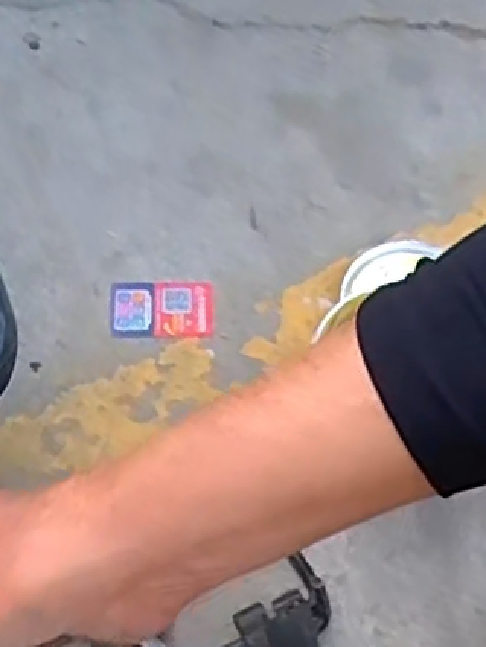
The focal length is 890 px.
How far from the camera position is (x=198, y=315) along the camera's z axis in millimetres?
732

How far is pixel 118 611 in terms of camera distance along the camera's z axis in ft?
0.941

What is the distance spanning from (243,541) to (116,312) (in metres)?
0.463

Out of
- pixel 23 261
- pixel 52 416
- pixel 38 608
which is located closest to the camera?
pixel 38 608

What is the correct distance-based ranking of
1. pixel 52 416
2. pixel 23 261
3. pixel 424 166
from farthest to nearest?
pixel 424 166, pixel 23 261, pixel 52 416

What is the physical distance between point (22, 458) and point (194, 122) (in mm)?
358

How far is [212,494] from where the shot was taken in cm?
28.1

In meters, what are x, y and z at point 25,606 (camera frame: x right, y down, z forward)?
(-0.067, 0.088, 0.271)

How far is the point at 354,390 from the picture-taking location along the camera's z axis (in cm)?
27.8

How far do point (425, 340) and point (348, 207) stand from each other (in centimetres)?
53.2

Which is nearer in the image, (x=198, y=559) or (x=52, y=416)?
(x=198, y=559)

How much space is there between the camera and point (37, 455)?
0.664 meters

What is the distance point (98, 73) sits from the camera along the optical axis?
2.814 feet

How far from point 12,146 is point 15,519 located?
23.18 inches

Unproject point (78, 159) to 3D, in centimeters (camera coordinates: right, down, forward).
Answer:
(-15.2, -15.2, 80.6)

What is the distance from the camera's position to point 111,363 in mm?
705

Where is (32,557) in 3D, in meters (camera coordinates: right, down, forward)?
(-0.066, 0.074, 0.275)

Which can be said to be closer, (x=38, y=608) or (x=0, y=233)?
(x=38, y=608)

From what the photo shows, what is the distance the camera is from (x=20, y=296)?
730mm

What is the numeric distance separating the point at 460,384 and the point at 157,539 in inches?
4.12

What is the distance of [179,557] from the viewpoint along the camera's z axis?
283 mm

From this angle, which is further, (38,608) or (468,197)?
(468,197)

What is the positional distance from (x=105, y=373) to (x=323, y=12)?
0.457 m
